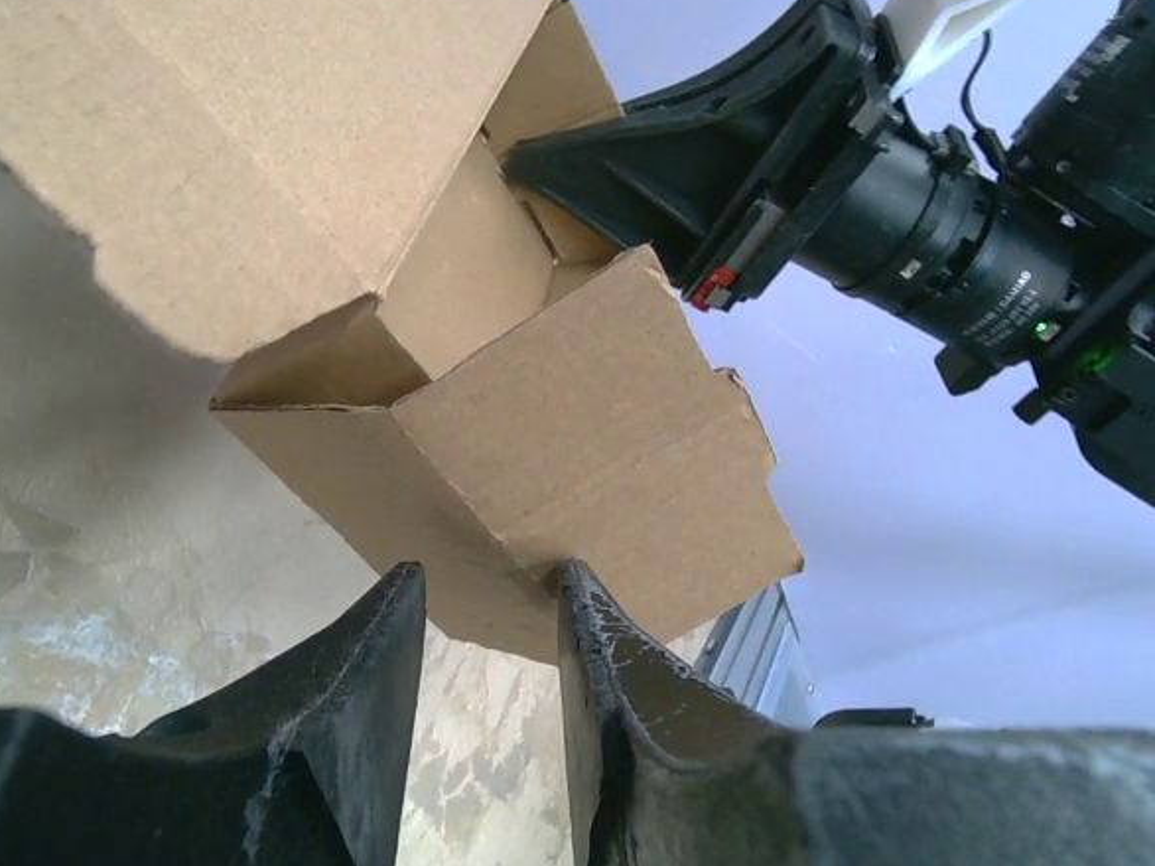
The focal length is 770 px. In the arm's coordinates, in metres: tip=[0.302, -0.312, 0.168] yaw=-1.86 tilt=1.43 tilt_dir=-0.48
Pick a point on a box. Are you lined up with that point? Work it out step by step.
Box: pixel (487, 393)
Going straight down, the gripper lands at: (95, 681)
Gap right in the picture ≈ -0.024 m, after correcting for the viewing angle (in raw pixels, the point is right of the landing spot)
Gap up in the picture ≈ 0.024 m
Picture right, in the arm's axes = (cos(yaw), sin(yaw)) = (cos(-1.86), sin(-1.86)) = (-0.285, -0.958)
Picture up, in the arm's axes = (-sin(yaw), cos(yaw)) = (0.958, -0.285)
Move = gap right × picture right + gap up × picture up = -0.024 × (-0.285, -0.958) + 0.024 × (0.958, -0.285) = (0.030, 0.016) m
Target = tip + move = (0.302, -0.312) + (0.030, 0.016) = (0.332, -0.296) m
Length of the move = √(0.030² + 0.016²) = 0.034 m
Lined up (within 0.02 m)? 0.034 ≥ 0.02, so no
